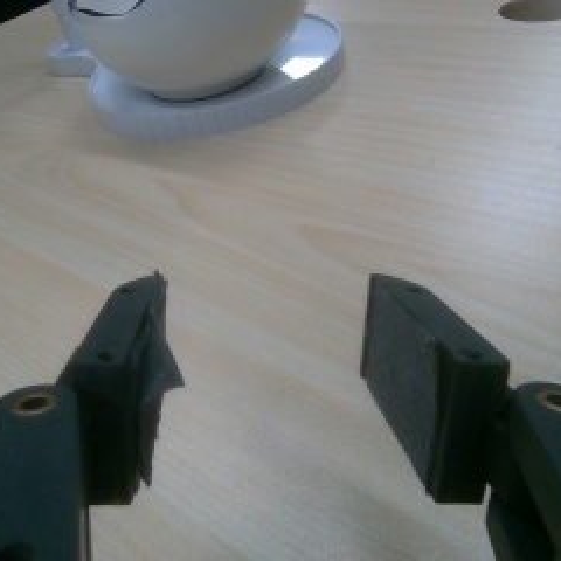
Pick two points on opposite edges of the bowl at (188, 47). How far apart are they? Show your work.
Actual size ≈ 10.0 cm
Opposite edges: (89, 50), (276, 50)
Size in the image = 276 − 89 = 187 px
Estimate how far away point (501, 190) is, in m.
0.202
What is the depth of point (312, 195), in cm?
22.4
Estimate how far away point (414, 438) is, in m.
0.084
